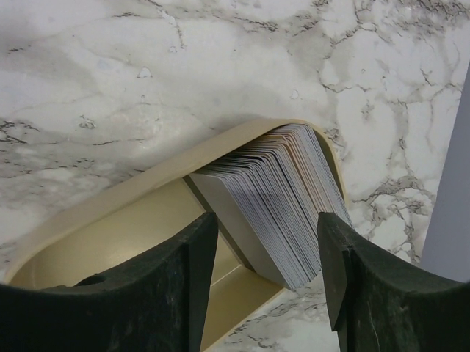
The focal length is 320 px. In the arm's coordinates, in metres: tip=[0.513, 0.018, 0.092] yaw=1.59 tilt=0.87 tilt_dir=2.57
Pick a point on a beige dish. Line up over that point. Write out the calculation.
Beige dish: pixel (110, 227)
Spot straight below the gripper: (250, 208)
Gap right in the image ≈ -0.060 m
Gap up in the image ≈ -0.015 m
Image right, in the arm's axes = (cos(yaw), sin(yaw)) = (cos(1.59), sin(1.59)) = (-0.019, 1.000)
Image up, in the arm's axes = (-sin(yaw), cos(yaw)) = (-1.000, -0.019)
Move = gap right × image right + gap up × image up = -0.060 × (-0.019, 1.000) + (-0.015) × (-1.000, -0.019) = (0.016, -0.060) m
New position = tip + move = (0.513, 0.018) + (0.016, -0.060) = (0.529, -0.042) m
Length of the move = √(0.016² + (-0.060)²) = 0.062 m
Lined up already (within 0.02 m)? 0.062 ≥ 0.02, so no
